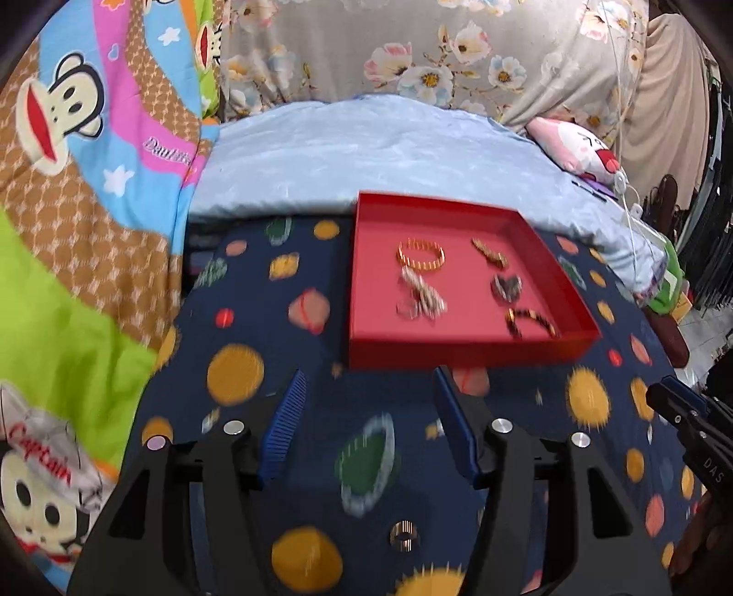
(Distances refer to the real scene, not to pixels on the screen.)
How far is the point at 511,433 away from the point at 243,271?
31.9 centimetres

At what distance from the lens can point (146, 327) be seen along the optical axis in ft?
0.85

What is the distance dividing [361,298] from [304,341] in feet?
0.25

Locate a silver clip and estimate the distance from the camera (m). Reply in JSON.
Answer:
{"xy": [505, 286], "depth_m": 0.301}

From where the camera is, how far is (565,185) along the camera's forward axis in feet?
1.98

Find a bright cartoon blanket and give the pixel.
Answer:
[69, 206]

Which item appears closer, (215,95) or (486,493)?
(486,493)

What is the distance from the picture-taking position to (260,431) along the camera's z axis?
75 mm

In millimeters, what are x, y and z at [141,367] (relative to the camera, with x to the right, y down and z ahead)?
(-254, 78, 236)

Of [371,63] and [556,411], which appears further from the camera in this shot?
[371,63]

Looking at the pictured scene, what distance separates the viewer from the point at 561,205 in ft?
1.55

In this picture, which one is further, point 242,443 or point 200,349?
point 200,349

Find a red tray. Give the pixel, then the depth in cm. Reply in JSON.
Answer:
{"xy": [462, 353], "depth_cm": 20.9}

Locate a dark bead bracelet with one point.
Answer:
(531, 322)

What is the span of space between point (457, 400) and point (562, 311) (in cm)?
26.0

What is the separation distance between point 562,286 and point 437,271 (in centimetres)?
15.5

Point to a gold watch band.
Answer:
(489,252)

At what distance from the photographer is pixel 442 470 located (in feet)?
0.57

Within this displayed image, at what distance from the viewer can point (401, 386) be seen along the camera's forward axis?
221 mm

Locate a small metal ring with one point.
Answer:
(405, 533)

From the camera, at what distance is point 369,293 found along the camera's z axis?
29.3 cm

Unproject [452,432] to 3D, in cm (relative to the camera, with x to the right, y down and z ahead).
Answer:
(3.0, 4.8, 8.9)

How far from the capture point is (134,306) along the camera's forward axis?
257 millimetres
